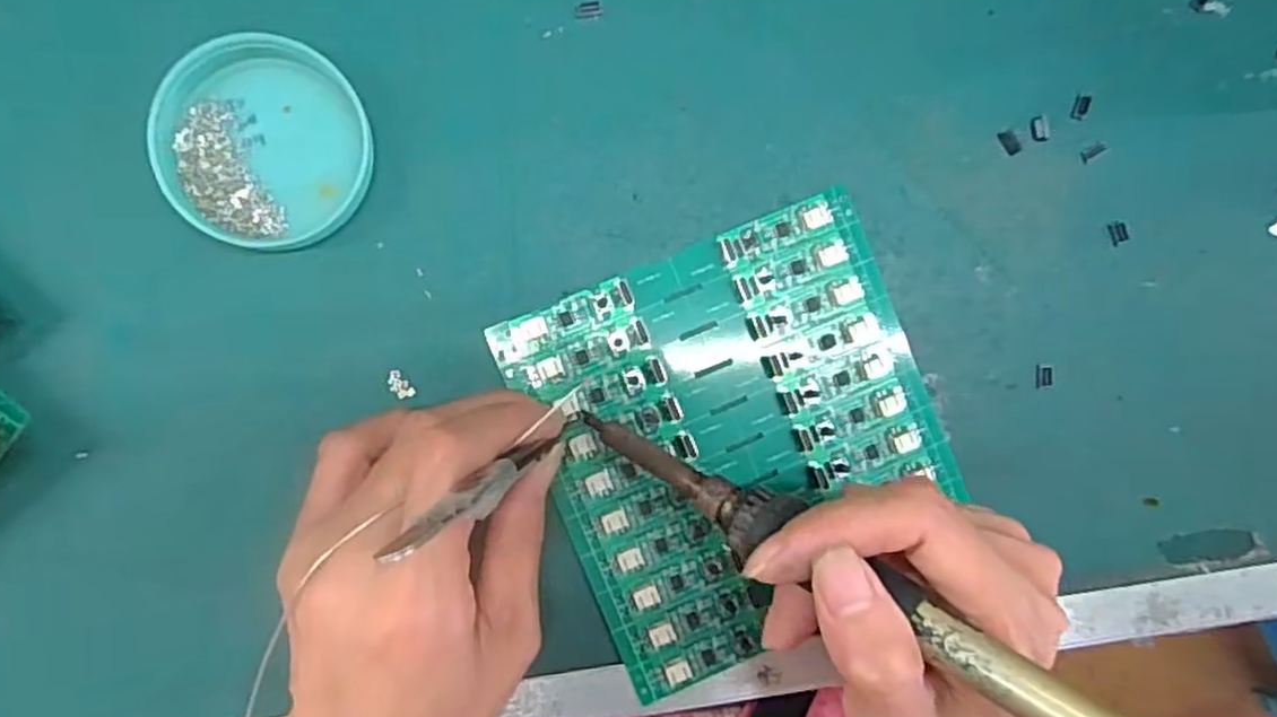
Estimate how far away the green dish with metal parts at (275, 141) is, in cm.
25.9
